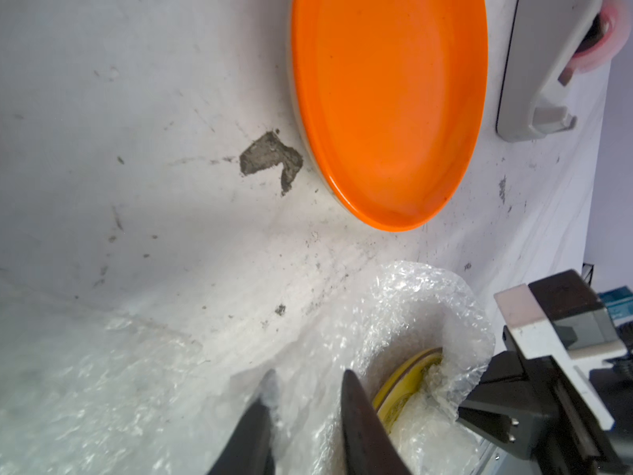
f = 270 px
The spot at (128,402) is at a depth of 10.7 cm.
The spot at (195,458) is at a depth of 13.0 cm.
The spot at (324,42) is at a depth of 11.9 cm.
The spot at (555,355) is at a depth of 16.2 cm.
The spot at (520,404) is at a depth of 20.1 cm.
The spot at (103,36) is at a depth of 8.2 cm.
